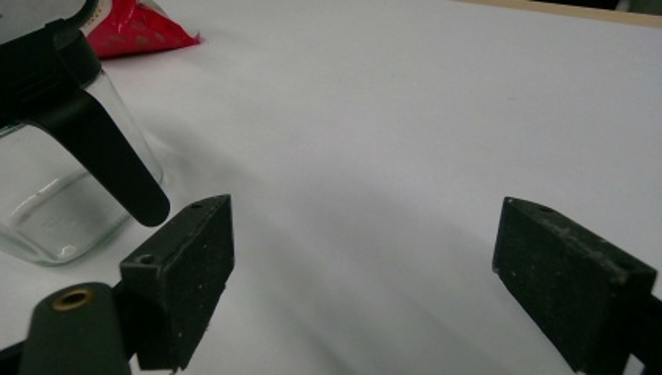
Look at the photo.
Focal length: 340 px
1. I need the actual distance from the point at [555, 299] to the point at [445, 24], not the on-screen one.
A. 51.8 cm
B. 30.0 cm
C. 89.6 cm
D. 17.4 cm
B. 30.0 cm
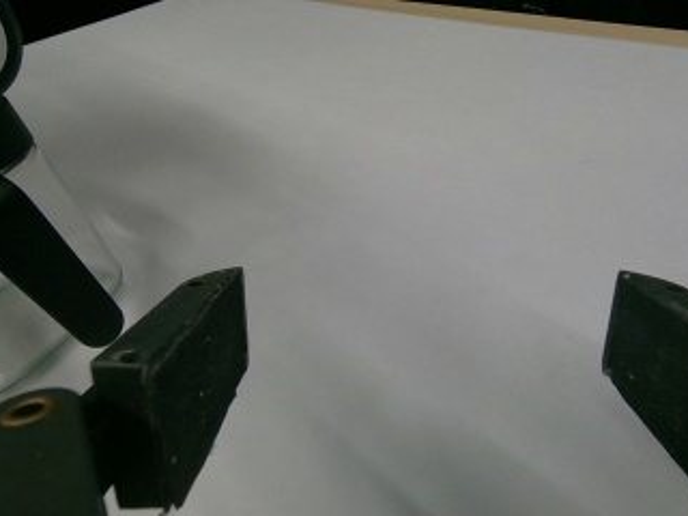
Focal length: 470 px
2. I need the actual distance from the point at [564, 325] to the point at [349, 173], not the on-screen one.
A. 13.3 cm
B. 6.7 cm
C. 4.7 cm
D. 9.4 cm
A. 13.3 cm
